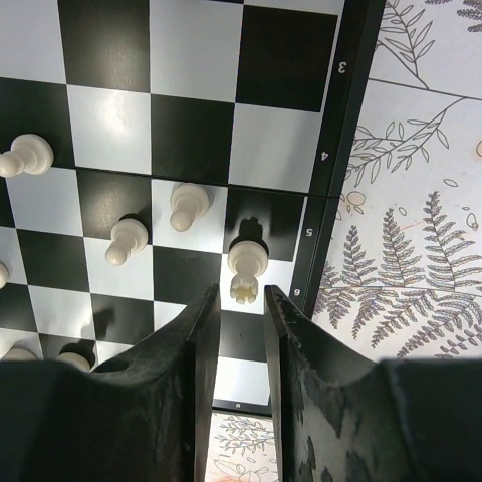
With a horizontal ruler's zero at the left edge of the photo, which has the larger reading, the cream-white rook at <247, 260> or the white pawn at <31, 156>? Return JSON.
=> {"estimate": "the cream-white rook"}
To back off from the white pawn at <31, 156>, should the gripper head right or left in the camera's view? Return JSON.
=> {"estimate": "right"}
